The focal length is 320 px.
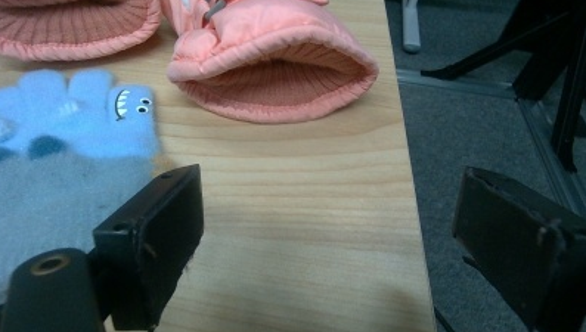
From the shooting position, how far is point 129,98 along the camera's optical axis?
0.164m

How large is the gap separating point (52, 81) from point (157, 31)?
77mm

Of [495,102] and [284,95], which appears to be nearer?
[284,95]

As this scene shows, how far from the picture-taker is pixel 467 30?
1508 mm

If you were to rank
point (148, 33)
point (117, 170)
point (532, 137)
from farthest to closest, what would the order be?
point (532, 137)
point (148, 33)
point (117, 170)

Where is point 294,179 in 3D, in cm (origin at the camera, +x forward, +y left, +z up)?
(14.4, -0.1, -0.6)

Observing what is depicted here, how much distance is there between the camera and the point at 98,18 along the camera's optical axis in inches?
7.23

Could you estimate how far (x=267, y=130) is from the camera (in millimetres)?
163

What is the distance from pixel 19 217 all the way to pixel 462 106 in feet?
4.142

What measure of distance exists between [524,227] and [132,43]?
0.681ft

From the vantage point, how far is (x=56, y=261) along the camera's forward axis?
0.061m

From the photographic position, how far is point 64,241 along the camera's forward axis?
10.9 centimetres

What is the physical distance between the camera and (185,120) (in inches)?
6.50

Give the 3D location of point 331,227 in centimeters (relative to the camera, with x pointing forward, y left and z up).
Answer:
(12.9, -1.6, -2.5)

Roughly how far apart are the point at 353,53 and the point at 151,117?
0.101 meters

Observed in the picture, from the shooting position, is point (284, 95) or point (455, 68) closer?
point (284, 95)

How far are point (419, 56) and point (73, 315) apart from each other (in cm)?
148.5

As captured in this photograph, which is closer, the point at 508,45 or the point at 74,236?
the point at 74,236

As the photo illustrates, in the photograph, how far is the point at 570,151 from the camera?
0.960 metres

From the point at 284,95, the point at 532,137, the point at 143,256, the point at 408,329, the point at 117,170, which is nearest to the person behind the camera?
the point at 143,256

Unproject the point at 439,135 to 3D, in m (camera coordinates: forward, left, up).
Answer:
(1.042, -0.478, 0.101)

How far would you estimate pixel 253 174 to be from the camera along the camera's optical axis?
145 millimetres

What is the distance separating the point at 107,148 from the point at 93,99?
0.040 meters
